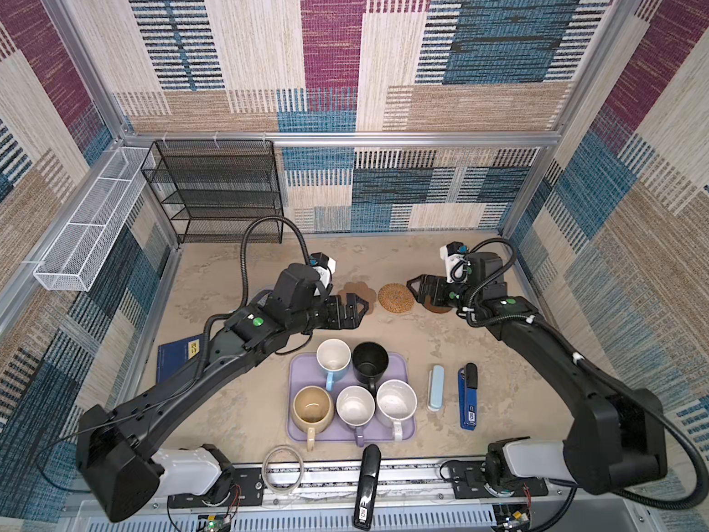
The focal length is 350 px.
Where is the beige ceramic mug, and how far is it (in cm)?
(313, 407), 85.0 cm
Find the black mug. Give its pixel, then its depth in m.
(370, 359), 0.872 m
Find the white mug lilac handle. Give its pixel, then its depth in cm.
(355, 404), 83.6 cm
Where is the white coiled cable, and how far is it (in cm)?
(276, 447), 78.8 cm
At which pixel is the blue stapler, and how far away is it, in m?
(468, 400), 0.855 m
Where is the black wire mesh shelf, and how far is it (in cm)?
(211, 191), 112.1 cm
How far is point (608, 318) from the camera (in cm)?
82.2
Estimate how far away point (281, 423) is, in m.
0.835
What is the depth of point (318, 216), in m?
1.206
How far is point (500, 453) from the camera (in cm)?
66.8
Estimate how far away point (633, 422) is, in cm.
45.4
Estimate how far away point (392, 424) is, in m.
0.756
